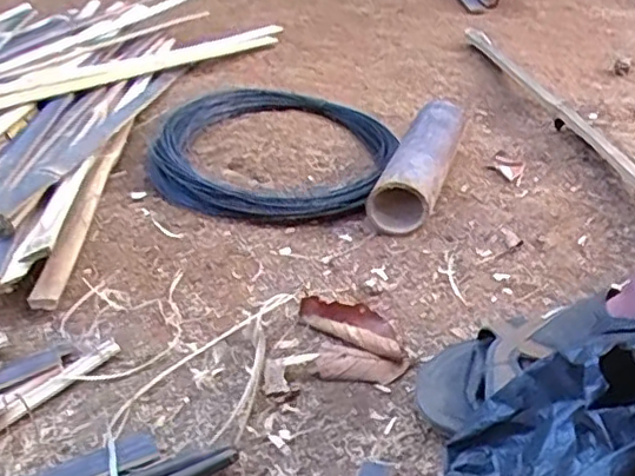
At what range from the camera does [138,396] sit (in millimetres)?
595

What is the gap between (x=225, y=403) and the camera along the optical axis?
0.595 m

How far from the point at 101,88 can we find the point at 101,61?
0.131 metres

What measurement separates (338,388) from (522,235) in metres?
0.279

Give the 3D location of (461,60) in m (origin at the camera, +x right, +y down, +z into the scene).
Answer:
(0.258, -0.318, 1.268)

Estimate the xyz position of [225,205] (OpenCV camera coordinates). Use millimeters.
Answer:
(-106, -37, 815)

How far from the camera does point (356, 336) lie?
63.2 centimetres

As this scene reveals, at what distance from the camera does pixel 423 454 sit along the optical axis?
0.534m

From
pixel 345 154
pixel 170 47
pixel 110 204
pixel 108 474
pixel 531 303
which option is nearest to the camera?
pixel 108 474

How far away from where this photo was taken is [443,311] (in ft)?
2.156

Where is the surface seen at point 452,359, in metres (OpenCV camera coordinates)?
(0.111, 0.100, 0.582)

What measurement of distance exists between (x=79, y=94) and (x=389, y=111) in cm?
46.3

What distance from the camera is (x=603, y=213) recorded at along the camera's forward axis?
766 millimetres

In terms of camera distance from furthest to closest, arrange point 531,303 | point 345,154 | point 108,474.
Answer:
point 345,154
point 531,303
point 108,474

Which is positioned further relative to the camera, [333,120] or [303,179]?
[333,120]

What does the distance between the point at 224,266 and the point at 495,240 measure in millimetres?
288

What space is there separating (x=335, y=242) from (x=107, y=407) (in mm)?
304

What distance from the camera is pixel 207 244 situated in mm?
785

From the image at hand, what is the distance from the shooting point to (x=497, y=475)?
0.425 metres

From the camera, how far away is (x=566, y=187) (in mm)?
822

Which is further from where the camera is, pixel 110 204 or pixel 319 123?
pixel 319 123

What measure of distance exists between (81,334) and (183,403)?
142 millimetres
